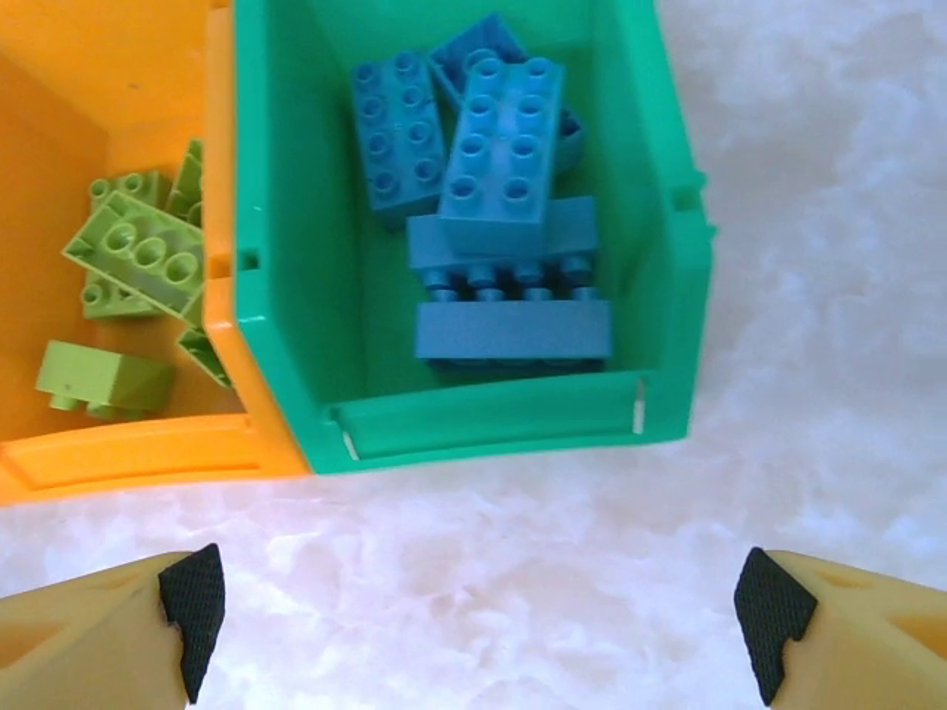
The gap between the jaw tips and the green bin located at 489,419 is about 8.6cm.
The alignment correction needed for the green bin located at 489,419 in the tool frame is 0.4cm to the right and 2.0cm down.
